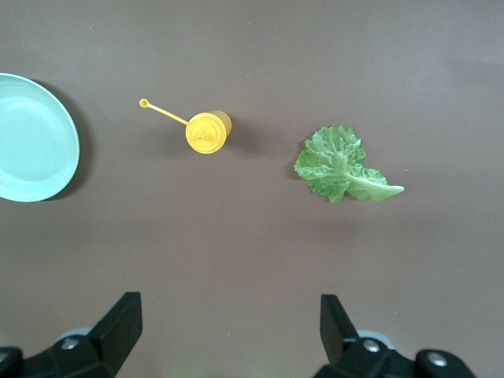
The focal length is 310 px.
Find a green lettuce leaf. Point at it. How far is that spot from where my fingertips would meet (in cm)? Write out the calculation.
Where the fingertips would meet: pixel (233, 301), depth: about 16.4 cm
Green lettuce leaf: pixel (329, 161), depth: about 49.0 cm
Forward = object depth - fingertip depth = 49.0 - 16.4 = 32.6 cm
Right of the fingertips: about 13.2 cm
Down from the fingertips: about -10.6 cm
Distance = sqrt(forward^2 + right^2 + down^2) = sqrt(32.6^2 + 13.2^2 + (-10.6)^2) = 36.7 cm
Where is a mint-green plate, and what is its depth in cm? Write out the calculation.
Pixel: (39, 138)
Opposite edges: (39, 85), (39, 200)
Size in pixels = 200 - 85 = 115 px
Physical size: about 18.2 cm
Distance = focal length * physical size / size in pixels = 310 * 18.2 / 115 = 49.1 cm
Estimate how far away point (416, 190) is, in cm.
52.1
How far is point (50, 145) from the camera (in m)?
0.490
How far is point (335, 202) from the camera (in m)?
0.517
